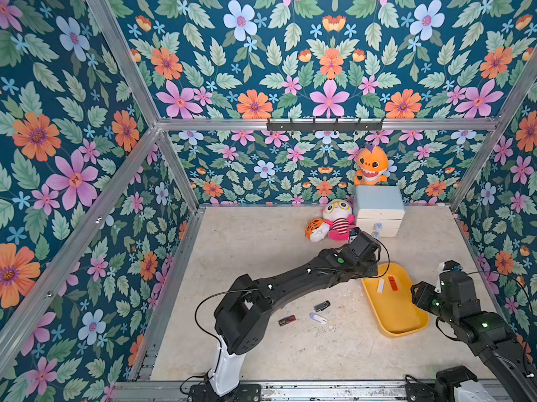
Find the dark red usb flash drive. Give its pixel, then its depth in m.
(285, 321), 0.891 m
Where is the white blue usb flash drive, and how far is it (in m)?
(316, 317), 0.897 m
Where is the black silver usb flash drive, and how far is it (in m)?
(321, 307), 0.921 m
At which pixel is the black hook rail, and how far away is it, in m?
(271, 127), 0.939 m
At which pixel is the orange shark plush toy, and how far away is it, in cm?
(372, 164), 98.5 cm
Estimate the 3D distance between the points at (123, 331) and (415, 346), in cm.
89.9
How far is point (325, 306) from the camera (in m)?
0.922
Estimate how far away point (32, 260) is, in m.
0.557
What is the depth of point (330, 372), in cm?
80.2
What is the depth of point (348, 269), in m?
0.634
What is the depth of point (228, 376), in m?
0.607
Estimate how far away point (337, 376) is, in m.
0.795
